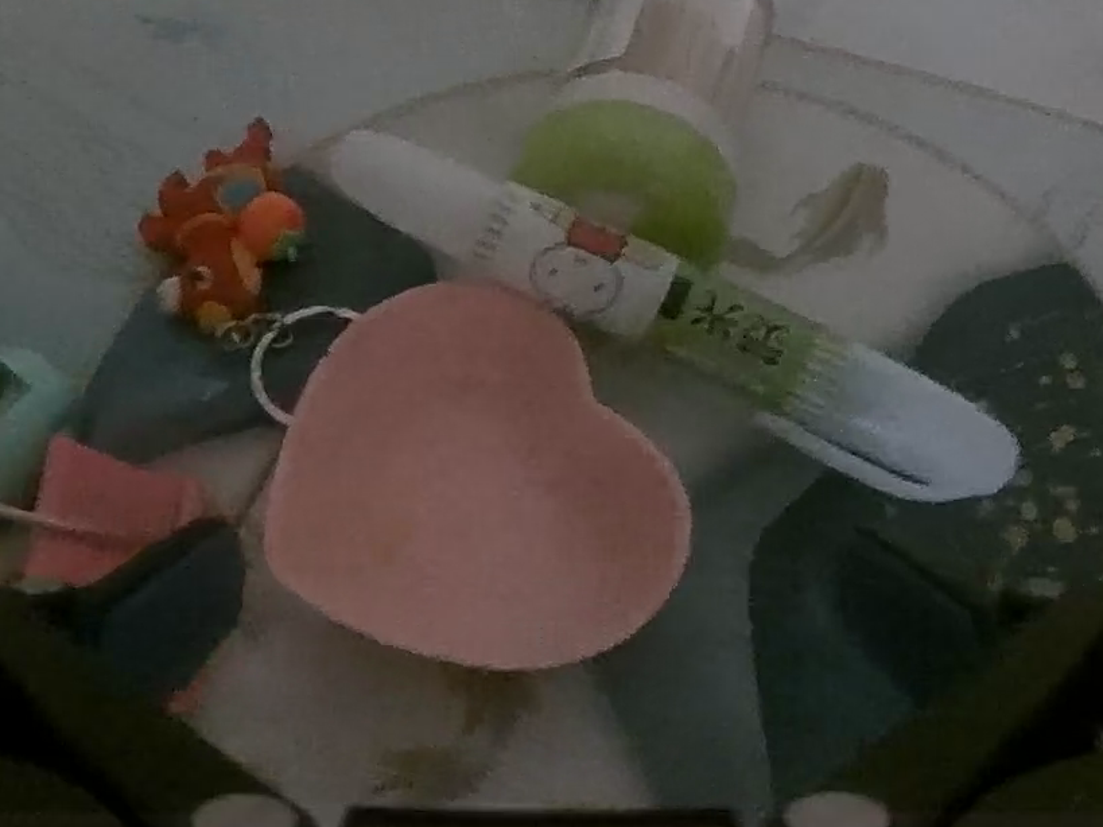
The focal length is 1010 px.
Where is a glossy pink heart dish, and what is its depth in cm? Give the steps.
Location: (457, 500)
Opposite edges: (298, 409), (685, 561)
Apparent span = √((685 − 298)² + (561 − 409)²) = 416 px
True span ≈ 7.2 cm
Depth = focal length × true span ÷ apparent span = 1010 × 7.2 ÷ 416 = 17.5 cm
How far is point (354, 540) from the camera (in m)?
0.16
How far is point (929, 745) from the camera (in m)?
0.07
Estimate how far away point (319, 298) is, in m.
0.21
